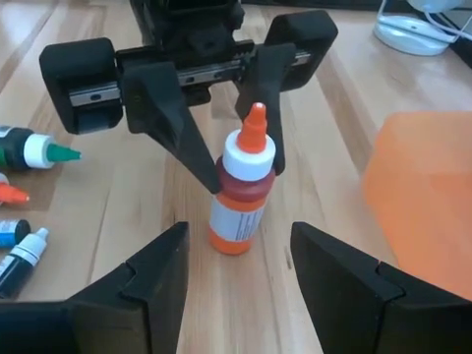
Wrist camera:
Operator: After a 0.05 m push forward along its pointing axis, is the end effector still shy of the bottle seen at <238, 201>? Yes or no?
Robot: Yes
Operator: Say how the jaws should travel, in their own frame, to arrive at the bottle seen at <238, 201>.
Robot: Right 0.005 m, down 0.020 m, forward 0.072 m
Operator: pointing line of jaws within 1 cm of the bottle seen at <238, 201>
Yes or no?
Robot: No
